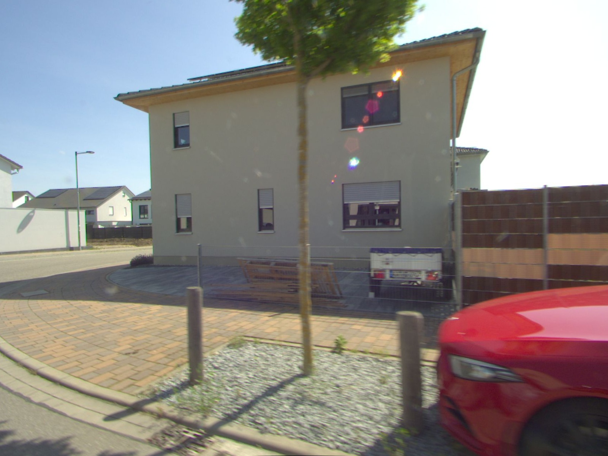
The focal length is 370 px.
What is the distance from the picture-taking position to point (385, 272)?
251 inches

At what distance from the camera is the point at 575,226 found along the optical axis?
4.93 meters

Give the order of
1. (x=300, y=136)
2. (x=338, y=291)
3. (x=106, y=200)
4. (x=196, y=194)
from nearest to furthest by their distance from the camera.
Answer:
(x=300, y=136)
(x=338, y=291)
(x=196, y=194)
(x=106, y=200)

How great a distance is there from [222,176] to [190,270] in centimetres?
314

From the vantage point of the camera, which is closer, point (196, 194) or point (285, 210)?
point (285, 210)

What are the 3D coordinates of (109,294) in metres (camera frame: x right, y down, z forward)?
(-4.38, 1.44, 8.31)

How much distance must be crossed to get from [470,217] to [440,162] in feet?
16.5

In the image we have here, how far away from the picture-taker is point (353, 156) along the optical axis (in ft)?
35.8

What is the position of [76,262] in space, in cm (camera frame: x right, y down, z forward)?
(-1038, 152, 1680)

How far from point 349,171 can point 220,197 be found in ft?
14.5

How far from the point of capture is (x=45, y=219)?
2335 centimetres

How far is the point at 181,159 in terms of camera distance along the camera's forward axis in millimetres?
12930

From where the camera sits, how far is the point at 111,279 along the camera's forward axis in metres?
10.7

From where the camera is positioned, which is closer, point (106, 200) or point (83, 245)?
point (83, 245)

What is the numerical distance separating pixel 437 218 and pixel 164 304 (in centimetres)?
721

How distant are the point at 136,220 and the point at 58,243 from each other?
119ft

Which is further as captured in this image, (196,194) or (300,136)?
(196,194)

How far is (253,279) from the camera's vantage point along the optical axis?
23.7ft

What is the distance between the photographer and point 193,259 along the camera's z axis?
1287 cm

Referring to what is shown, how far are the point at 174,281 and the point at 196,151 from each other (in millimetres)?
4960

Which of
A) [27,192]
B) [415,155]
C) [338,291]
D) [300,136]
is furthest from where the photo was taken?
[27,192]

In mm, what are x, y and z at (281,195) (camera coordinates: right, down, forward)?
(-726, -995, 11706)

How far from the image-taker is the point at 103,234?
140 ft
